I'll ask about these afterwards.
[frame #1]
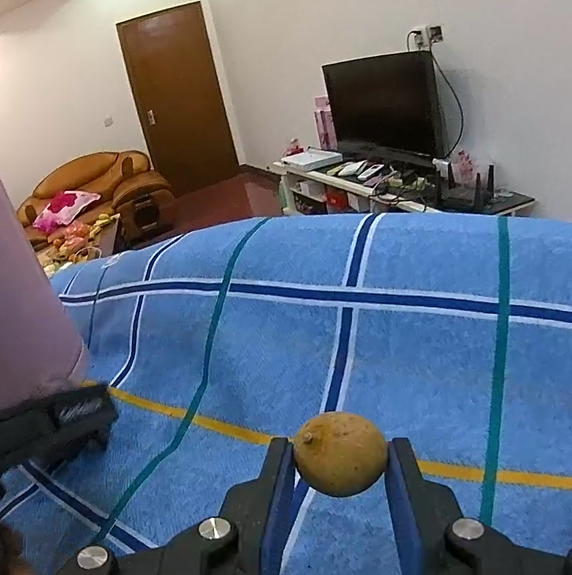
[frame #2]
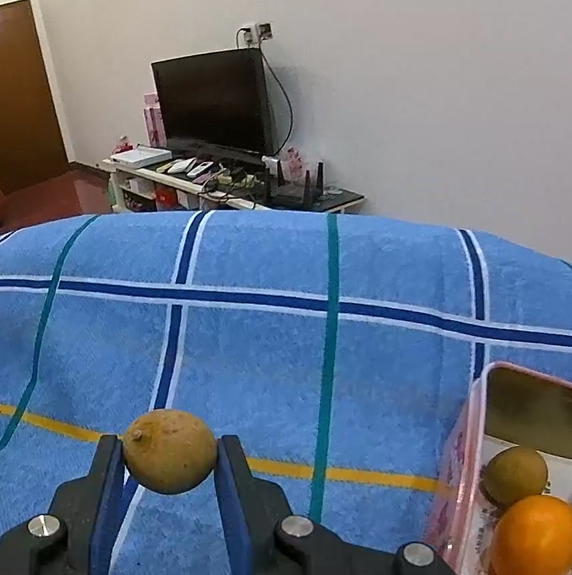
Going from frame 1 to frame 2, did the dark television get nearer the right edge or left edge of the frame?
left edge
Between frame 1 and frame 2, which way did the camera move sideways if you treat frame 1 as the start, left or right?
right
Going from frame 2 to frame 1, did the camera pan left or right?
left
